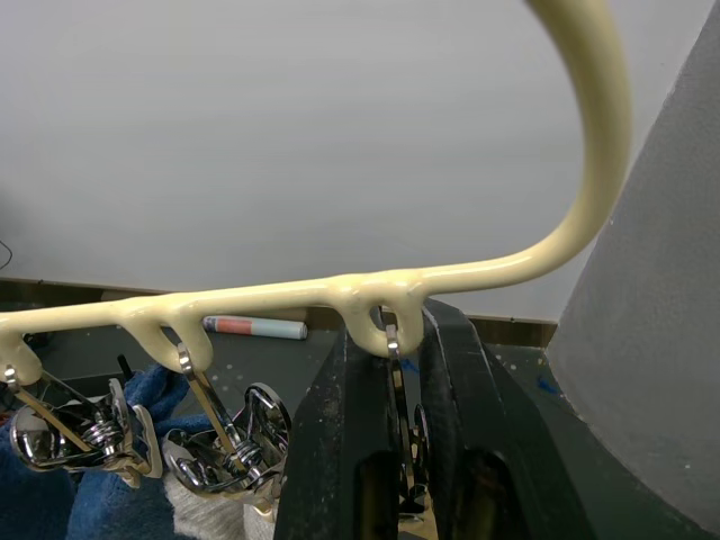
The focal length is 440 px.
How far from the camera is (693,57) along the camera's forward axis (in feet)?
2.21

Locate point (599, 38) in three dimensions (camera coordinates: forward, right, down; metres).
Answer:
(0.059, 0.032, -0.031)

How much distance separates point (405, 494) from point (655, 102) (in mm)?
874

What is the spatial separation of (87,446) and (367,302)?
0.243 ft

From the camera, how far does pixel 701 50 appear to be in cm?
66.0

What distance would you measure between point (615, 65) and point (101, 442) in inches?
4.75

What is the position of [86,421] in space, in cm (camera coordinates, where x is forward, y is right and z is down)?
(9.8, -6.1, 3.4)

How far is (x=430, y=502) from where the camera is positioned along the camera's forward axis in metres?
0.07

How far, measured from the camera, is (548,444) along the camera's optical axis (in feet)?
0.20

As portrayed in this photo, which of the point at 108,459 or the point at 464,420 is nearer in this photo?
the point at 464,420

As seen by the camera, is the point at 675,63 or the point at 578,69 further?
the point at 675,63

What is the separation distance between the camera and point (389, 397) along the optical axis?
7.0 centimetres

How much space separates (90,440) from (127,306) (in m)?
0.04

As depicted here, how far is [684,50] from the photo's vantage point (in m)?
0.68

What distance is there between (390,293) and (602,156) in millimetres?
39

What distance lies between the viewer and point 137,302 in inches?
3.28

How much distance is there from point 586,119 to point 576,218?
0.049 feet

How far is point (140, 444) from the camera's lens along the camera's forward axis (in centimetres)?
10.4

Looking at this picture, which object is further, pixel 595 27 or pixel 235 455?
pixel 235 455

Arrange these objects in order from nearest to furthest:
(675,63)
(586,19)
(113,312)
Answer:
1. (586,19)
2. (113,312)
3. (675,63)

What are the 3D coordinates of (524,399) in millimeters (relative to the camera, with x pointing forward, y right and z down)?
(67, 25, 20)

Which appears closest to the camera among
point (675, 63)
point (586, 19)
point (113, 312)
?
point (586, 19)

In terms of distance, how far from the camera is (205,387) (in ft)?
0.32
